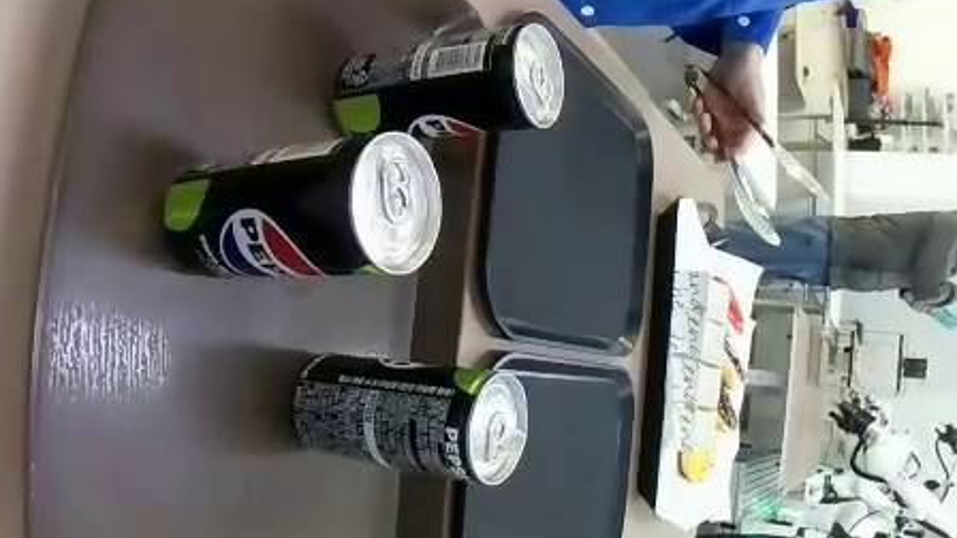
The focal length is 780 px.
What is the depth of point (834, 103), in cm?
363.5
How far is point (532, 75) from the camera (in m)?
0.356
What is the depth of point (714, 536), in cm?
264.2
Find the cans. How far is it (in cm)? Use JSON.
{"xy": [411, 419], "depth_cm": 34.1}
